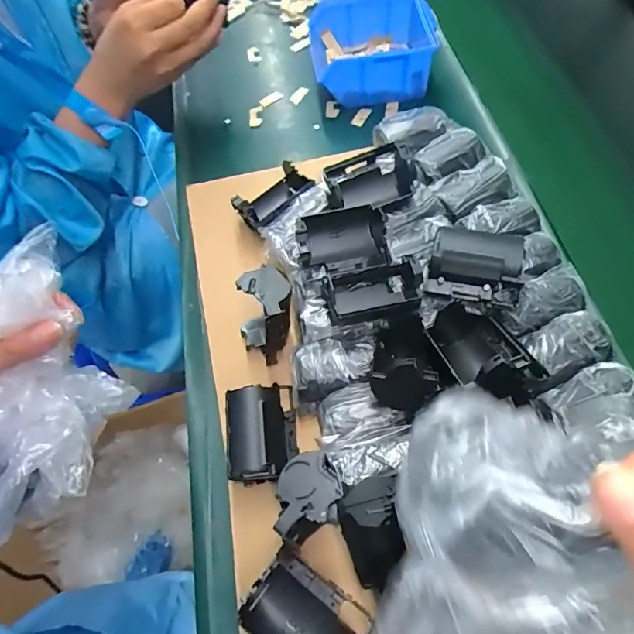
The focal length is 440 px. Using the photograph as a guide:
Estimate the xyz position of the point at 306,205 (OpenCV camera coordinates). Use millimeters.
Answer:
(-10, -100, 400)

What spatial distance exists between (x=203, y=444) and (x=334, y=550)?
0.417ft

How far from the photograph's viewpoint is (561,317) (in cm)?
33.5

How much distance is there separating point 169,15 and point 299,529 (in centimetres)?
47.8

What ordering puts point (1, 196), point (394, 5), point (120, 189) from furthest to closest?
point (120, 189) → point (394, 5) → point (1, 196)

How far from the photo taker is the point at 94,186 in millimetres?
525

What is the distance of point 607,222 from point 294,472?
34.36 inches

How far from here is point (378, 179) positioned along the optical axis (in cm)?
39.8

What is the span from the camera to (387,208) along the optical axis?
0.380m

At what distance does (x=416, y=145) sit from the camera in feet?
1.402

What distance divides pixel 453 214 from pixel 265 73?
34.9 cm

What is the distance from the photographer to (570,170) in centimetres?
85.9

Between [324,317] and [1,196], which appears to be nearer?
[324,317]

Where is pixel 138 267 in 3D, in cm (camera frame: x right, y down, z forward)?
(-25.8, -7.2, 64.3)

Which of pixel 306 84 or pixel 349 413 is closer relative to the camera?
pixel 349 413

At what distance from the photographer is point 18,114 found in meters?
0.476

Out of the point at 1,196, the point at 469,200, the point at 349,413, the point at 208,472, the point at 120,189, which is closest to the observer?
the point at 349,413

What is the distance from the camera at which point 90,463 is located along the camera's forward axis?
267mm

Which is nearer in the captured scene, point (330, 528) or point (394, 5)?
point (330, 528)

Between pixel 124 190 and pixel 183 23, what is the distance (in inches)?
9.40

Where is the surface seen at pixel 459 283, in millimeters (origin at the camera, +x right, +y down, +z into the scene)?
(107, -25, 334)

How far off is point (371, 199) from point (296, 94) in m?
0.245

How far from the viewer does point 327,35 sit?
556 mm
